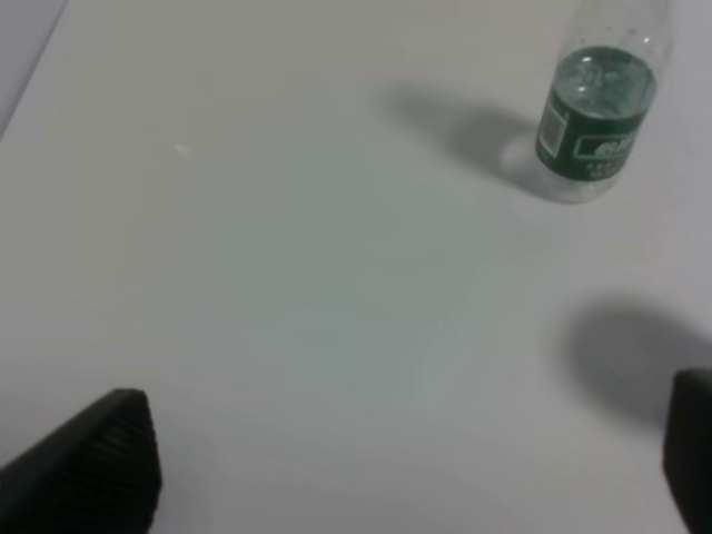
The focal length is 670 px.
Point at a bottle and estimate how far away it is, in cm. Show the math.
Pixel: (614, 58)
Edges: (555, 78), (647, 112)
Apparent size = √((647 − 555)² + (112 − 78)²) = 98 px
Real size ≈ 5.6 cm
Depth = focal length × real size / apparent size = 670 × 5.6 / 98 = 38.3 cm
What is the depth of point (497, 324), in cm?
38.9
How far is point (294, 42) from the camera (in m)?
0.570
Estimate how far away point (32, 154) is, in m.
0.485
